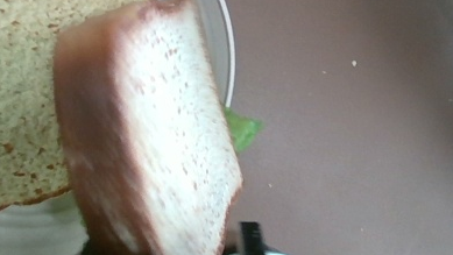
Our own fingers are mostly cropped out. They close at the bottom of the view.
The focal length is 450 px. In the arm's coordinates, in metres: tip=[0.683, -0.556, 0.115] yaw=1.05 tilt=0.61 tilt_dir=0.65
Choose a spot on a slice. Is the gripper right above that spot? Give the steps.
Slice: at (154, 170)
Spot straight below the gripper: (178, 246)
Gap right in the image ≈ -0.013 m
Gap up in the image ≈ 0.041 m
Image right, in the arm's axes = (cos(yaw), sin(yaw)) = (cos(1.05), sin(1.05)) = (0.498, 0.867)
Image up, in the arm's axes = (-sin(yaw), cos(yaw)) = (-0.867, 0.498)
Move = gap right * image right + gap up * image up = -0.013 * (0.498, 0.867) + 0.041 * (-0.867, 0.498) = (-0.042, 0.009) m
New position = tip + move = (0.683, -0.556) + (-0.042, 0.009) = (0.641, -0.547) m
Length of the move = sqrt((-0.042)^2 + 0.009^2) = 0.043 m
Lined up (within 0.02 m)? 0.043 >= 0.02, so no
